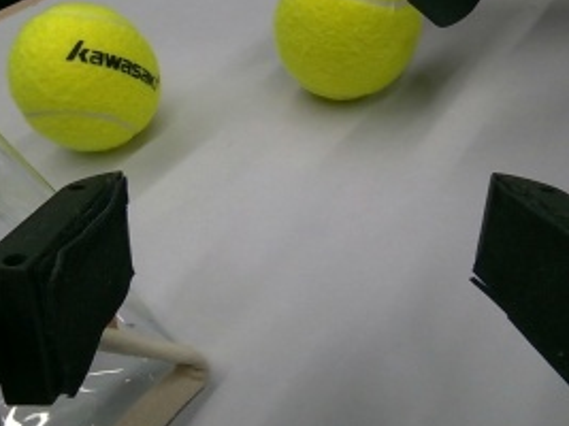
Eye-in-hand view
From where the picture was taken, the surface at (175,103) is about 252 millimetres away.
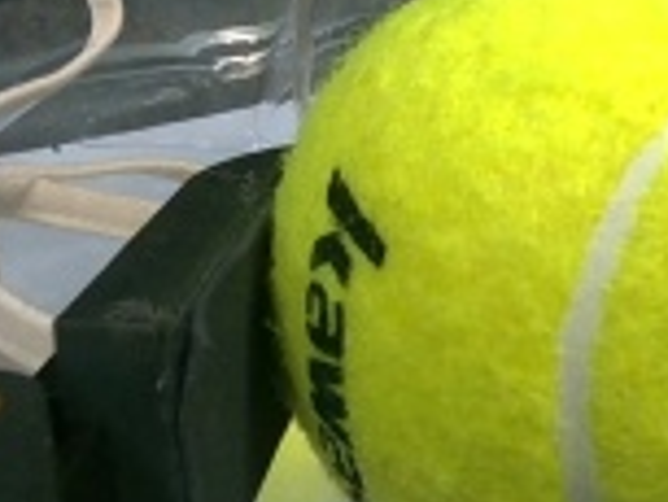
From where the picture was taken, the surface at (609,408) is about 64 millimetres away.
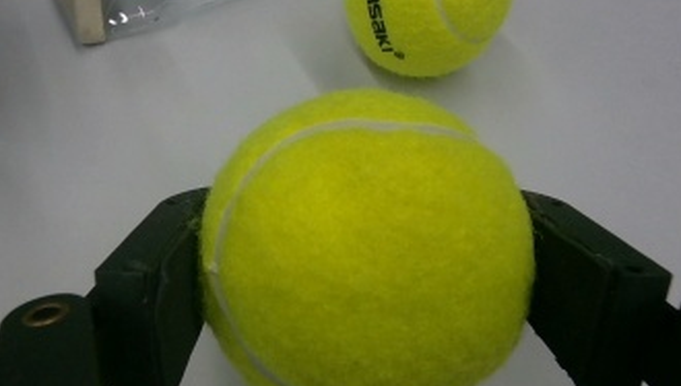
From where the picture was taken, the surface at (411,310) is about 71 millimetres away.
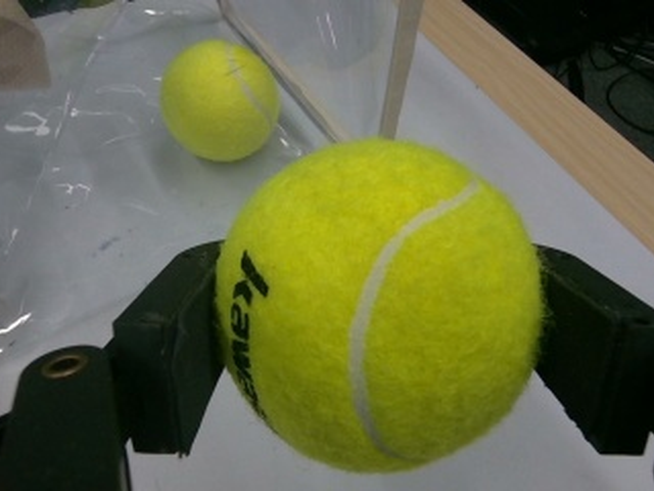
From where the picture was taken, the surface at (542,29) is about 1409 millimetres away.
